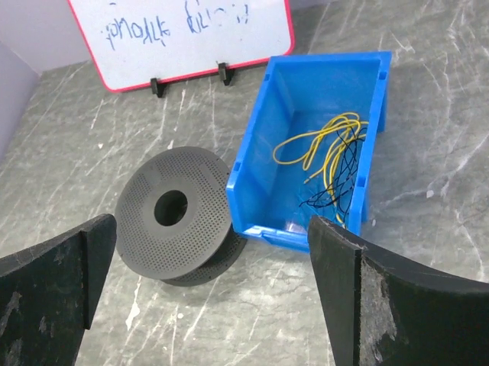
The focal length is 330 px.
**Question:** Swinging the camera right or left: which one points it more away from the grey spool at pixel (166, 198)?
**Answer:** right

**Question:** If you cut the photo in half but wanted to keep the grey spool, which half would you keep, right or left?
**Answer:** left

